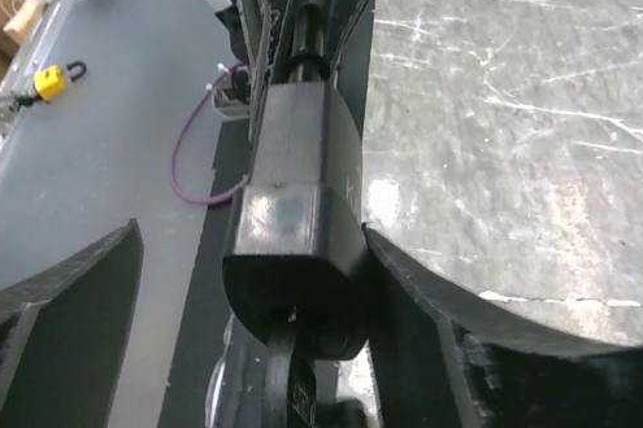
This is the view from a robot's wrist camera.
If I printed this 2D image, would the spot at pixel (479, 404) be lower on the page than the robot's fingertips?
Yes.

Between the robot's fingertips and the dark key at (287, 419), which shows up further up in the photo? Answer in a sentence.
The robot's fingertips are further up in the photo.

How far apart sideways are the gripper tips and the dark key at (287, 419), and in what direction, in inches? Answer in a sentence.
Lining my fingers up with the dark key at (287, 419) takes a sideways move of 0.4 in right.

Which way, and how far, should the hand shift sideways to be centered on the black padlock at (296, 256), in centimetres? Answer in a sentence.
The left-right offset of the black padlock at (296, 256) with respect to the end effector is 1.2 cm right.

